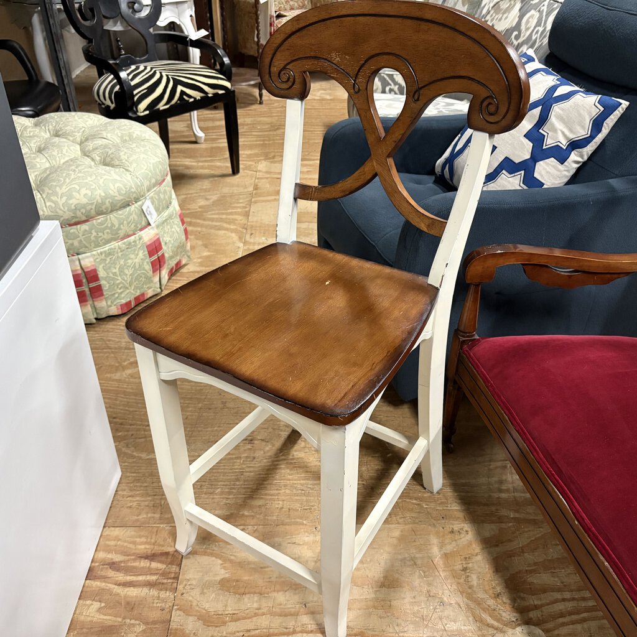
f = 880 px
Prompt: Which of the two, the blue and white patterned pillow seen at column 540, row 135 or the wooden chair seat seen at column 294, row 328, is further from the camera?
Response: the blue and white patterned pillow

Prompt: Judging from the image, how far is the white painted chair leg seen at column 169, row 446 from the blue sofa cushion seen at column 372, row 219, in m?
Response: about 0.76 m

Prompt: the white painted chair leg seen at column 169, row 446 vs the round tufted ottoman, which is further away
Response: the round tufted ottoman

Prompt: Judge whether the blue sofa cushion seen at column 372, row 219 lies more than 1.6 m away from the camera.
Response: yes

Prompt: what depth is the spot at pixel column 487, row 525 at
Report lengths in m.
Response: about 1.93 m

